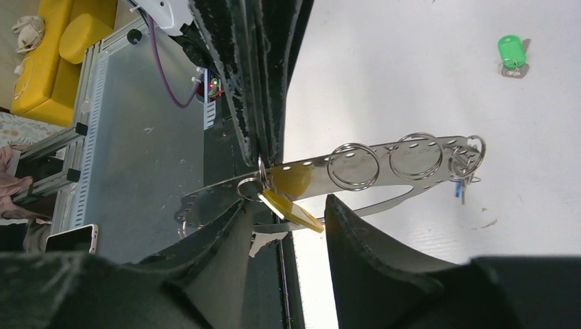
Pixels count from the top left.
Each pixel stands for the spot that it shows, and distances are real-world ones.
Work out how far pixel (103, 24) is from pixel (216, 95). Best guess: 87.9 in.
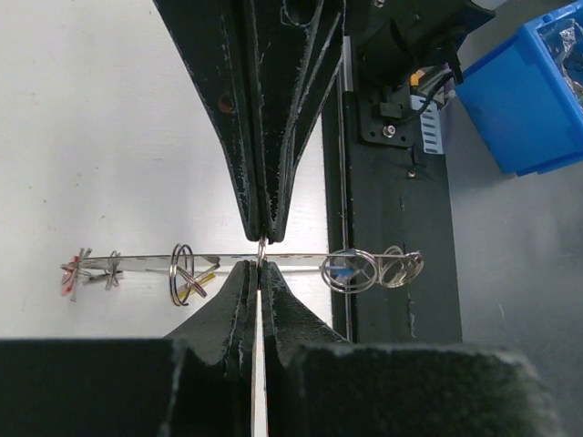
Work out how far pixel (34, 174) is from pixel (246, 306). Best guess: 12.2 in.
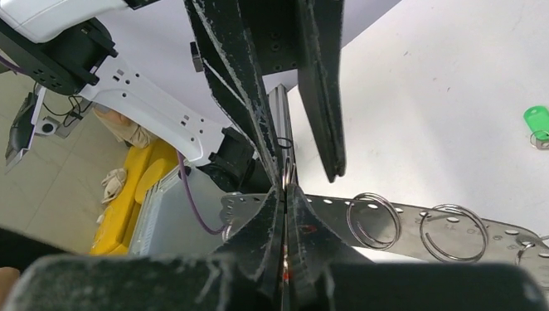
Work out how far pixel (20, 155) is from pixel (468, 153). Best guess: 32.7 in.
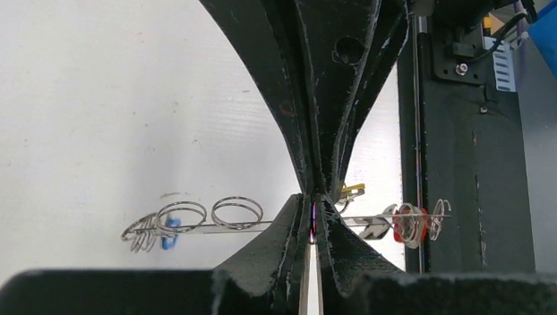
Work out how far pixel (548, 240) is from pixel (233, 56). Best guess: 16.0 in.
